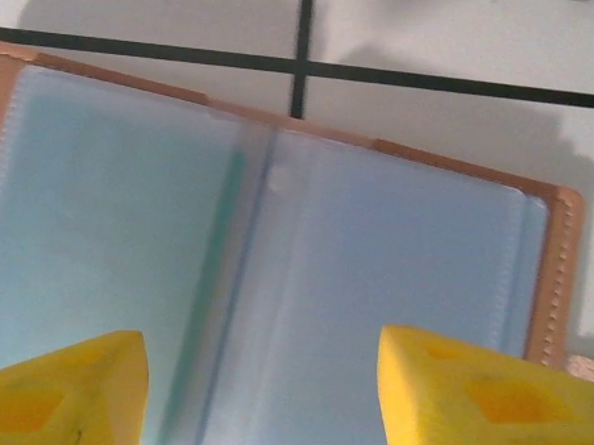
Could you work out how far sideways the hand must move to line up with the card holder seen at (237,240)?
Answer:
0.2 inches to the left.
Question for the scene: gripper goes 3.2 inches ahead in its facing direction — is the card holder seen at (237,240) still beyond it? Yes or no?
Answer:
No.
